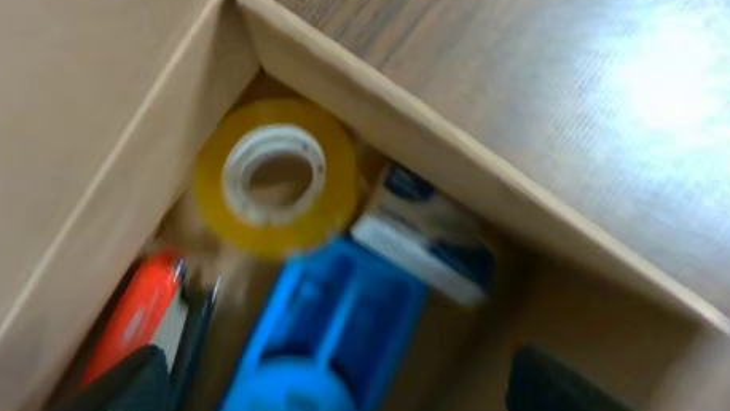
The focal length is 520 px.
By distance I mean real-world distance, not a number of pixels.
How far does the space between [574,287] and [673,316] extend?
1.65 inches

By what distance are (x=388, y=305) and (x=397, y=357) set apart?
0.021 m

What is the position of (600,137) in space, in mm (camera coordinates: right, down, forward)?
(99, -29, 221)

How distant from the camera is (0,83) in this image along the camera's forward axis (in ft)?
0.334

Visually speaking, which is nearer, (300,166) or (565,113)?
(300,166)

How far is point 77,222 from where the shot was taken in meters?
0.103

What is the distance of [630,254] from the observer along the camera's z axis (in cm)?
11.4

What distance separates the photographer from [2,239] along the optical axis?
0.102 m

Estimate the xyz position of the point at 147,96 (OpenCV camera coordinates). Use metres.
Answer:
(-0.043, -0.022, 0.100)

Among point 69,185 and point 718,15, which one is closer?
point 69,185

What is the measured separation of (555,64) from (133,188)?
171mm

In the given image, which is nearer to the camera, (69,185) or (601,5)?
(69,185)

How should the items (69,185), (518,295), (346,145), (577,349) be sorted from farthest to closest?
(518,295) > (346,145) > (577,349) > (69,185)

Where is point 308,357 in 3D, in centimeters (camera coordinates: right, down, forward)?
(-2.1, 5.5, 19.0)

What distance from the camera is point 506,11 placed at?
0.685 ft

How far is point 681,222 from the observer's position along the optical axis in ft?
0.758

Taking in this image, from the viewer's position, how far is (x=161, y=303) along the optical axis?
18.4 cm

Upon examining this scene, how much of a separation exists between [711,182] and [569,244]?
14.0 centimetres

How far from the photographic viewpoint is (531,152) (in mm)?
218

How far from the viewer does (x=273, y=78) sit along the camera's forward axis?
19.4 cm

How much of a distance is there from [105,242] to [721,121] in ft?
0.807

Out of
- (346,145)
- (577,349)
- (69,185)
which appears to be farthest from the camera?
(346,145)
